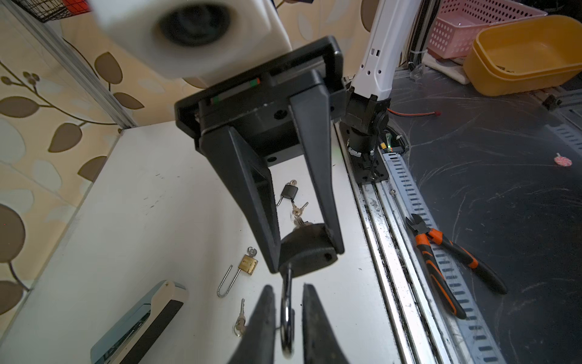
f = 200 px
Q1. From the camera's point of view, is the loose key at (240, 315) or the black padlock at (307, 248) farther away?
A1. loose key

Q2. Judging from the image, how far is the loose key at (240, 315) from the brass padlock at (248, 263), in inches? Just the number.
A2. 3.1

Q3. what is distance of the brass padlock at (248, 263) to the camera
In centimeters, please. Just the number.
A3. 38.2

